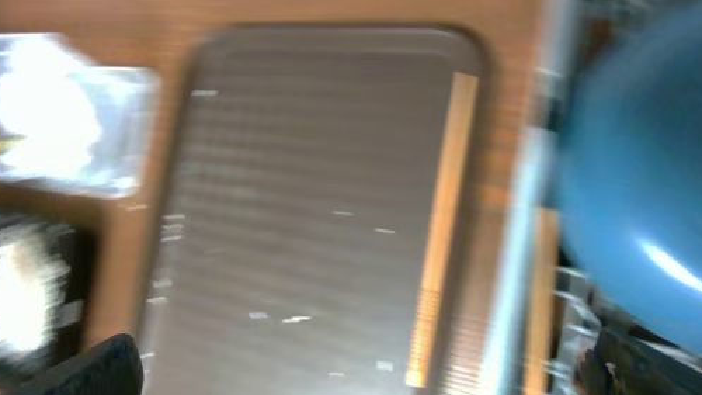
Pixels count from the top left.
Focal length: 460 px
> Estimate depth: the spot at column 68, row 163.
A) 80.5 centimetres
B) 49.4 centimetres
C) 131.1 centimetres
B)
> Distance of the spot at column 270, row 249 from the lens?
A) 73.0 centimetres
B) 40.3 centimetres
B)
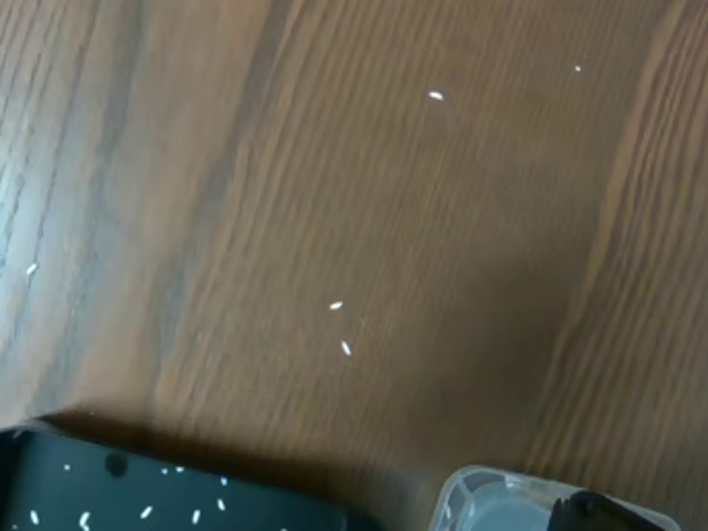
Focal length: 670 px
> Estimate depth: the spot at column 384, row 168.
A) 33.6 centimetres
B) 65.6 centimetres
A)
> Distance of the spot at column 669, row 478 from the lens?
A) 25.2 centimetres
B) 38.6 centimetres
B)
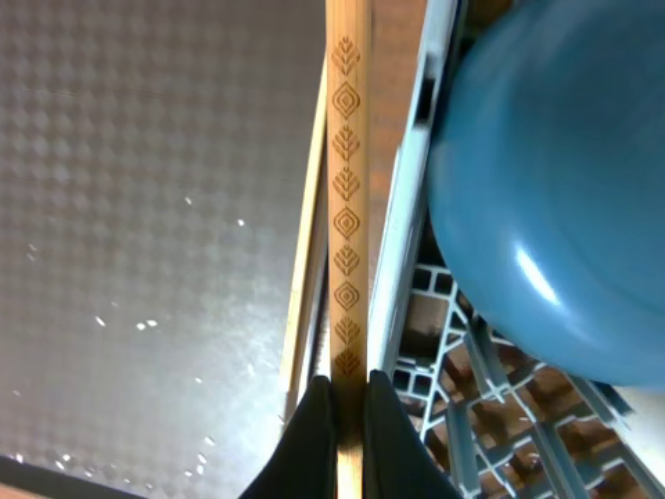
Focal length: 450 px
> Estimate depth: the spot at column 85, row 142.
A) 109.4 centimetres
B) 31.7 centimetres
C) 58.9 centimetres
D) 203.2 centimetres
B)
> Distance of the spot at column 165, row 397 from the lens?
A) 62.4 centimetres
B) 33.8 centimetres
B)
